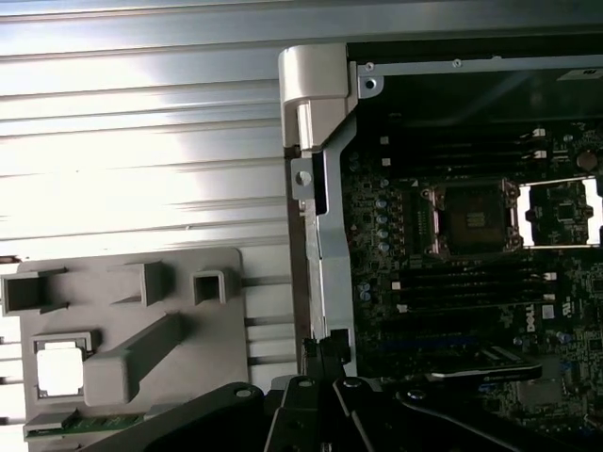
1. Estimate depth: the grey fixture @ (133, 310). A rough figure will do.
36 centimetres
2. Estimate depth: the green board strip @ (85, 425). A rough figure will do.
35 centimetres
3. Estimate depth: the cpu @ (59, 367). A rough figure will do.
35 centimetres
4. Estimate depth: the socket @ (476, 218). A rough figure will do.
36 centimetres
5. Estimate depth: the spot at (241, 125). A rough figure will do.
37 centimetres
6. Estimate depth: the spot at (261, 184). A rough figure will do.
37 centimetres
